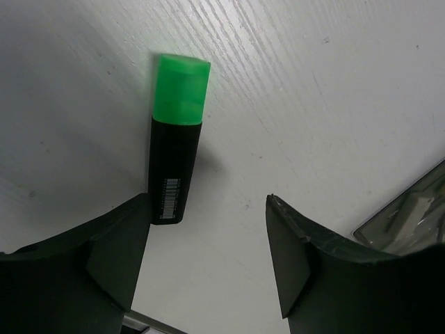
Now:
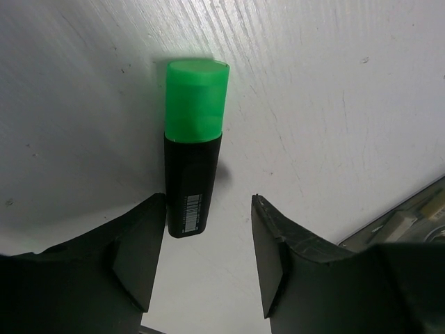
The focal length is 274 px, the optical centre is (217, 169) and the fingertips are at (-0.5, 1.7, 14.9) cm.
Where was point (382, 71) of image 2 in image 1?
[347, 48]
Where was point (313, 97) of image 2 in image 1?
[284, 79]
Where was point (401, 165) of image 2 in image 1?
[399, 141]
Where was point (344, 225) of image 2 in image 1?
[354, 210]
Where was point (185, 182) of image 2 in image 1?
[165, 164]
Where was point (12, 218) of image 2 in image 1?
[33, 208]
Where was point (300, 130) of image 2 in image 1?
[278, 112]
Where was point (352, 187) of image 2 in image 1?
[350, 168]
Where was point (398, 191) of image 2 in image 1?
[405, 170]
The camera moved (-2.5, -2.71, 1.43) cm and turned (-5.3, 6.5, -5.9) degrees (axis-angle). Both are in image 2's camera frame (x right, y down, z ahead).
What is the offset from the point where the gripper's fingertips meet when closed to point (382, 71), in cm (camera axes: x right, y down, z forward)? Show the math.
Match in image 1: (347, 48)
Lens distortion: small
Corrected for the turn = (347, 48) rotated by (5.3, -6.5, 5.9) degrees = (328, 36)
Shift in x = 328 - 382 = -54 px
Pixels from centre = 328 - 217 = 111 px
Depth = (focal length · move right - pixels from centre · move ahead) / shift = (274 · (-2.5) - 111 · 1.43) / (-54) = (-685 - 158.73) / (-54) = -843.73 / (-54) = 15.6 cm
Right of the camera ≈ 9.5 cm
Down from the camera ≈ -5.7 cm
From the fingertips = (right, down, depth) - fingertips = (9.5, -5.7, 15.6) - (-0.5, 1.7, 14.9) = (10.0, -7.4, 0.7) cm
Between the fingers? no
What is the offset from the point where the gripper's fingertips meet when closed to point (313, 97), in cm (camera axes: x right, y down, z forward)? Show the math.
Match in image 1: (284, 79)
Lens distortion: small
Corrected for the turn = (284, 79) rotated by (5.3, -6.5, 5.9) degrees = (264, 58)
Shift in x = 264 - 313 = -49 px
Pixels from centre = 264 - 217 = 47 px
Depth = (focal length · move right - pixels from centre · move ahead) / shift = (274 · (-2.5) - 47 · 1.43) / (-49) = (-685 - 67.21) / (-49) = -752.21 / (-49) = 15.4 cm
Right of the camera = (x - centre x) · depth / focal length = (313 - 217) · 15.4 / 274 = 5.4 cm
Down from the camera = (y - centre y) · depth / focal length = (97 - 169) · 15.4 / 274 = -4.0 cm
From the fingertips = (right, down, depth) - fingertips = (5.4, -4.0, 15.4) - (-0.5, 1.7, 14.9) = (5.9, -5.7, 0.5) cm
Between the fingers? no
